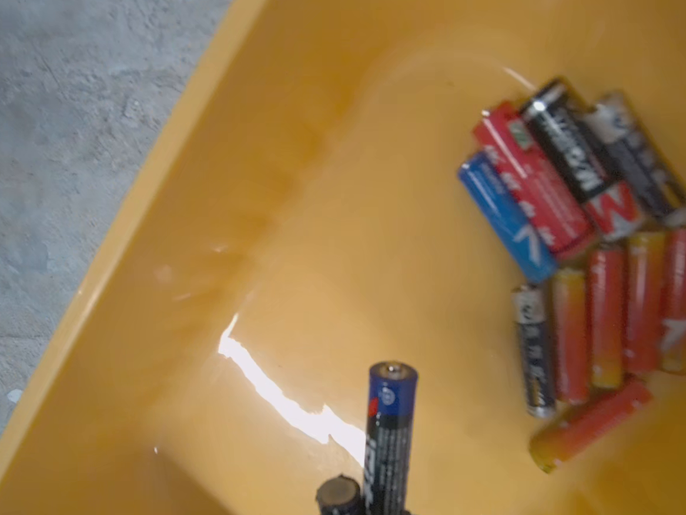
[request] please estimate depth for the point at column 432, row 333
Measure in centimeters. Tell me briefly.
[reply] From the lens, the point at column 432, row 333 is about 14.6 centimeters away.
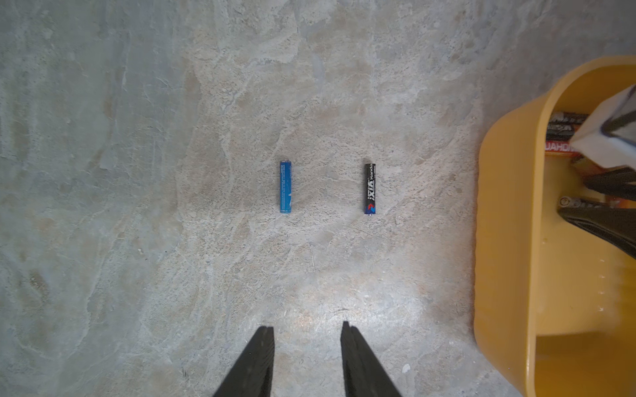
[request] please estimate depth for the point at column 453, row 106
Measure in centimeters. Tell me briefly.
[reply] From the lens, the point at column 453, row 106 is about 20.1 centimeters away.
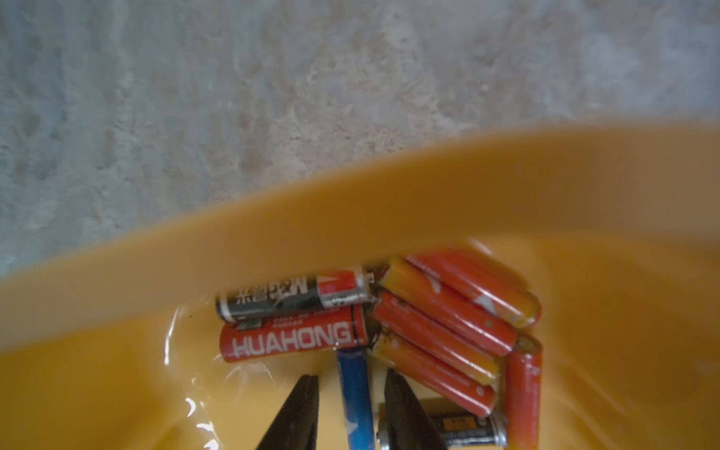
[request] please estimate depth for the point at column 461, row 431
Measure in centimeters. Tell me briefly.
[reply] From the lens, the point at column 461, row 431 is about 8.1 centimeters away.
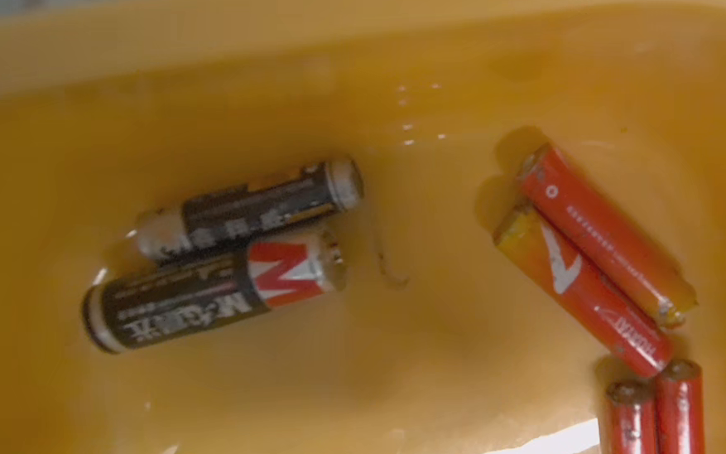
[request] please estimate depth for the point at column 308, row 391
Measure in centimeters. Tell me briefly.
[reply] From the lens, the point at column 308, row 391 is about 12.1 centimeters away.
